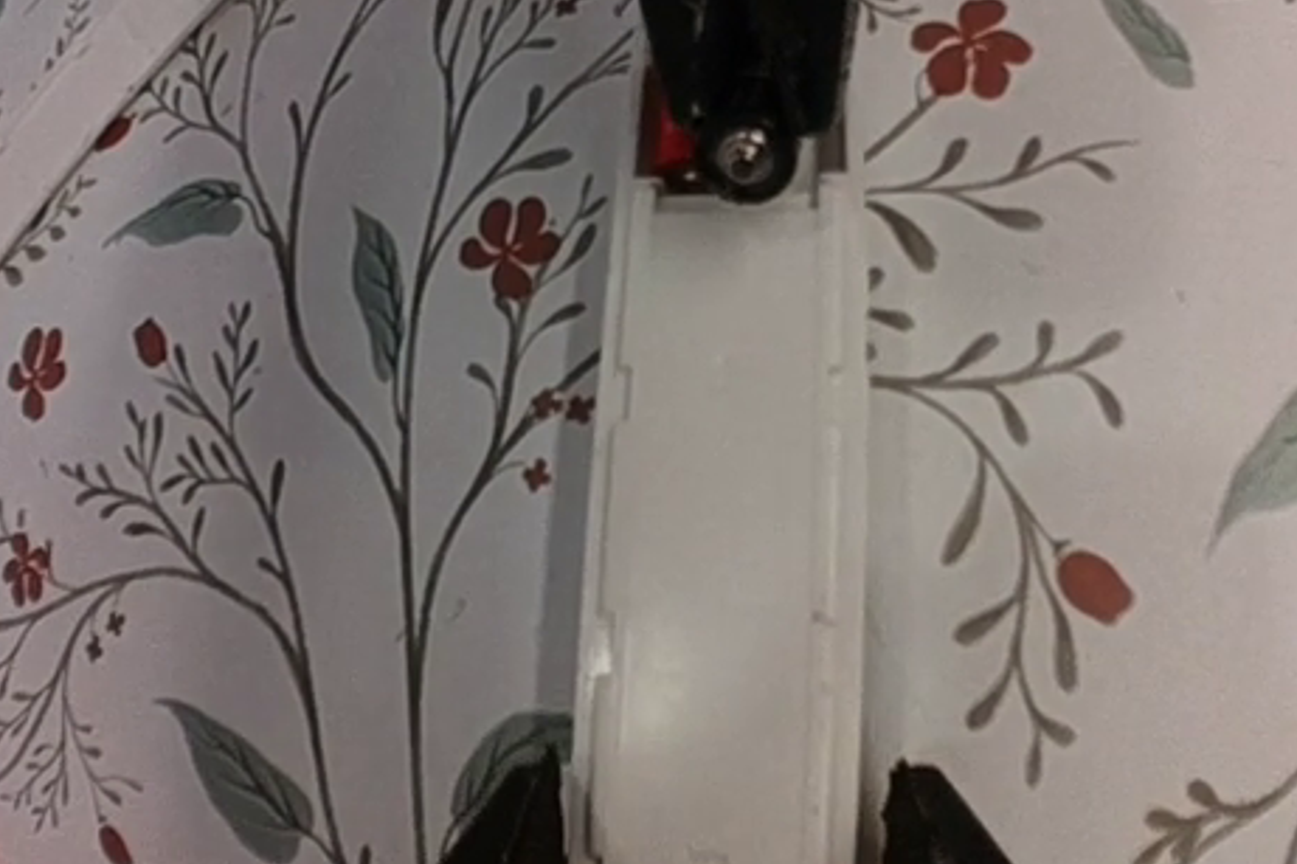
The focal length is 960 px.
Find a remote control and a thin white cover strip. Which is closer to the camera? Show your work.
Remote control: at (716, 558), depth ~ 9.3 cm
Thin white cover strip: at (82, 80), depth ~ 16.3 cm
Compare the depths: 9.3 < 16.3
Closer: remote control
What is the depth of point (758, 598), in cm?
9.1
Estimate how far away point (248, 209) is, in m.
0.146
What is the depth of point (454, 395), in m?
0.129
